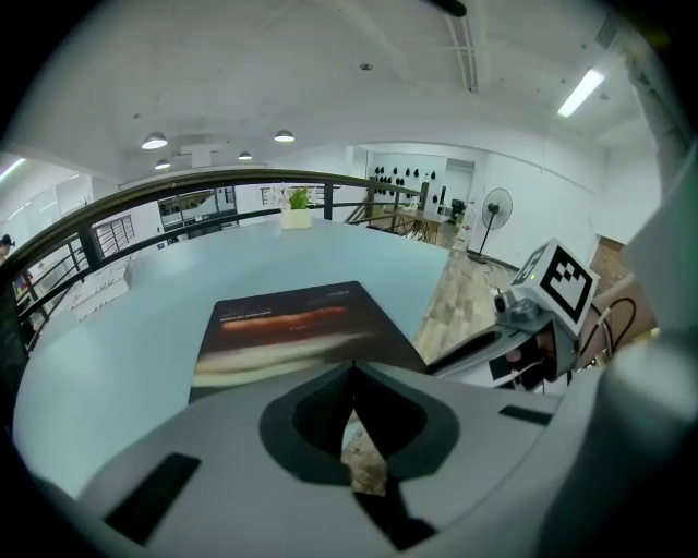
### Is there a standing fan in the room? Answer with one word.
Yes

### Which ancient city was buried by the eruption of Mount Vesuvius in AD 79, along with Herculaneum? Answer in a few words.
Pompeii

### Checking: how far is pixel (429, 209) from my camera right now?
I'd estimate 187.3 inches.

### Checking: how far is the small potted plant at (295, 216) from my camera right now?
Approximately 22.8 inches.

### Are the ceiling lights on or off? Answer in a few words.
They are on

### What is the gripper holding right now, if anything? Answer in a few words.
Nothing, it looks empty

